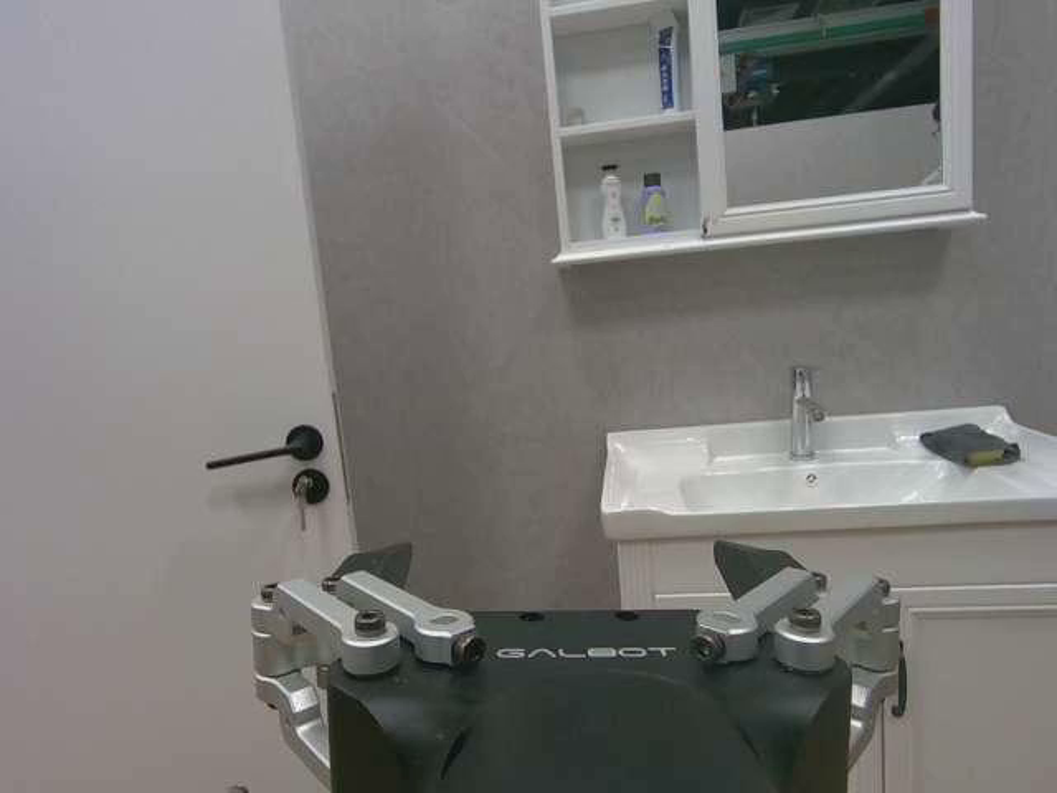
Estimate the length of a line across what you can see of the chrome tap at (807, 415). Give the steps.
Real size ≈ 18.3 cm
Edges: (807, 458), (808, 367)
Size in pixels = √((808 − 807)² + (458 − 367)²) = 91 px
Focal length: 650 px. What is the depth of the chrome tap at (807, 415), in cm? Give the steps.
Distance from the camera = focal length × real size ÷ size in pixels = 650 × 18.3 ÷ 91 = 130.7 cm
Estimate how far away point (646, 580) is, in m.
0.981
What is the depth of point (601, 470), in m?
1.424
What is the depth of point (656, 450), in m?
1.358
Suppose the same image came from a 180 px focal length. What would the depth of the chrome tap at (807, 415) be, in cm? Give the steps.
Distance from the camera = focal length × real size ÷ size in pixels = 180 × 18.3 ÷ 91 = 36.2 cm
